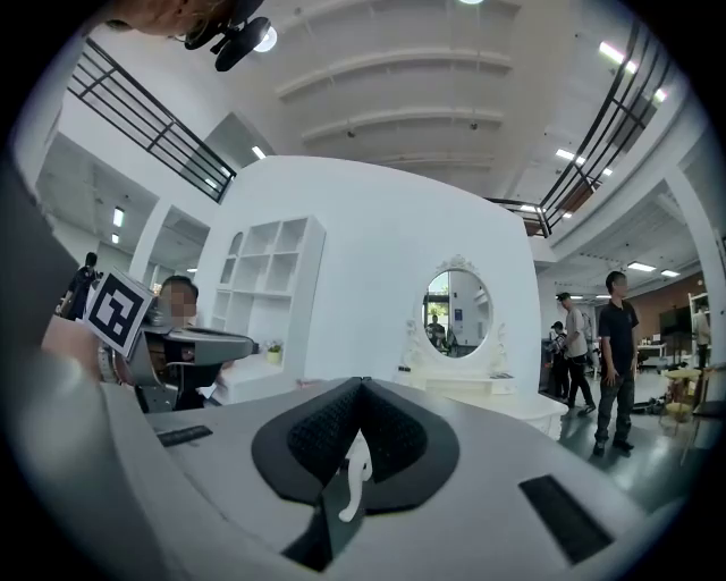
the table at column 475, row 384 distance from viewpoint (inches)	29.8
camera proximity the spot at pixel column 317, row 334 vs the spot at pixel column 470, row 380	spot at pixel column 470, row 380
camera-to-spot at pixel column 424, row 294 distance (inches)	41.5
